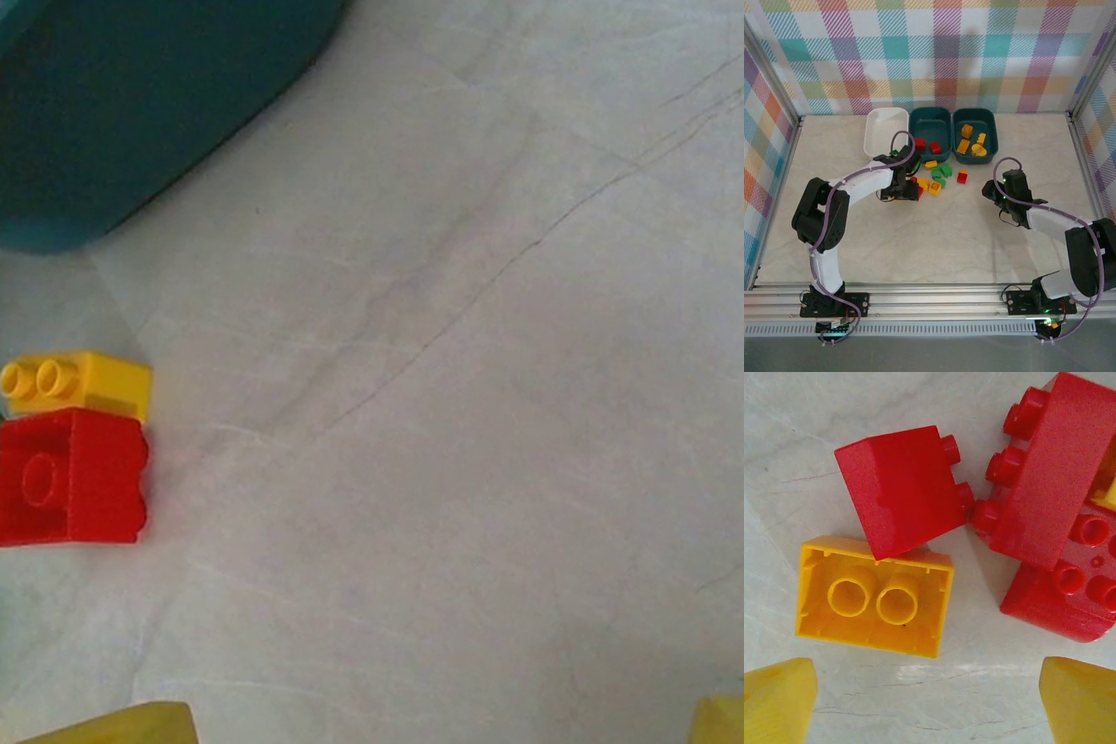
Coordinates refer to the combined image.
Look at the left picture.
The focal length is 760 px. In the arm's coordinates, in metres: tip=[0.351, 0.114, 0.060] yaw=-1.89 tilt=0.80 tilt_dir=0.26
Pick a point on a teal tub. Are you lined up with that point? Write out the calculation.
Teal tub: pixel (112, 104)
Going straight down, the gripper lands at: (571, 694)
Offset right in the image: about -0.083 m
Offset up in the image: about 0.122 m
Image right, in the arm's axes = (cos(yaw), sin(yaw)) = (cos(-1.89), sin(-1.89)) = (-0.314, -0.949)
Image up, in the arm's axes = (-sin(yaw), cos(yaw)) = (0.949, -0.314)
Move = offset right * image right + offset up * image up = -0.083 * (-0.314, -0.949) + 0.122 * (0.949, -0.314) = (0.142, 0.040) m
Goal = tip + move = (0.351, 0.114) + (0.142, 0.040) = (0.493, 0.154) m
Distance to move = sqrt(0.142^2 + 0.040^2) = 0.148 m
Lined up (within 0.02 m)? 0.148 >= 0.02, so no
